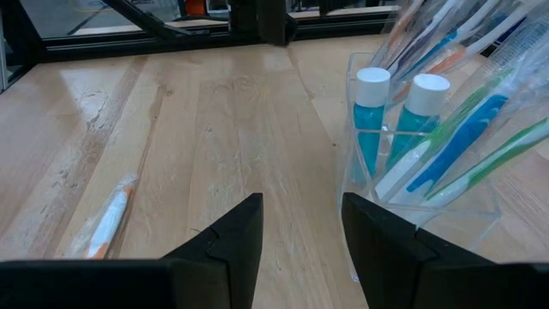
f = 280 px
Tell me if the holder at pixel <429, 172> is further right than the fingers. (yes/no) Yes
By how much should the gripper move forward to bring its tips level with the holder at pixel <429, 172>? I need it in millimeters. 36 millimeters in the pointing direction.
